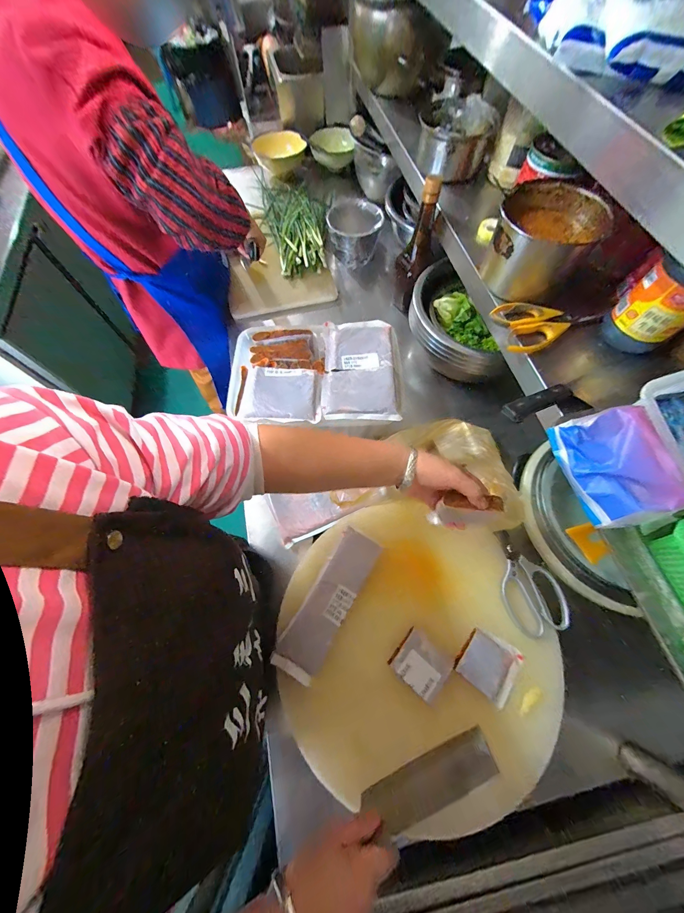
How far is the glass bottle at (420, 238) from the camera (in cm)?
66.7
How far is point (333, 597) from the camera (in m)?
0.44
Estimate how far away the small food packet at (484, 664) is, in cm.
41.7
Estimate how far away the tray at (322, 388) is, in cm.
56.8
